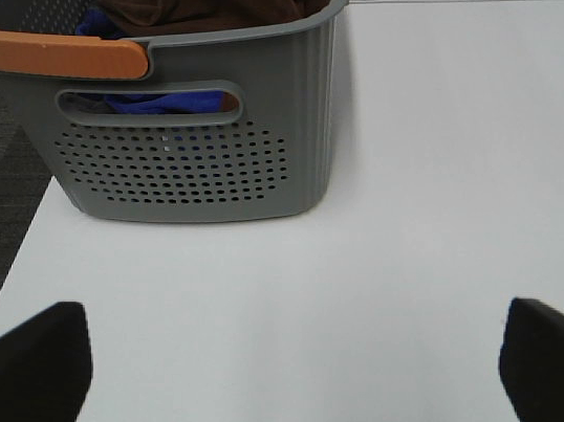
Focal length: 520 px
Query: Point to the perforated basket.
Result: <194, 160>
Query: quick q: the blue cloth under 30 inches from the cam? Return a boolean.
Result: True
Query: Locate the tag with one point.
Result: No tag in this image.
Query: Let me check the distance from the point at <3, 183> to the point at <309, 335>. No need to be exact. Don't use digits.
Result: Fifty-seven inches.
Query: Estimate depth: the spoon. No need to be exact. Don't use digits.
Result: Can't see any spoon.
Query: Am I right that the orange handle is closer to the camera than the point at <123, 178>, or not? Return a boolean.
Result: True
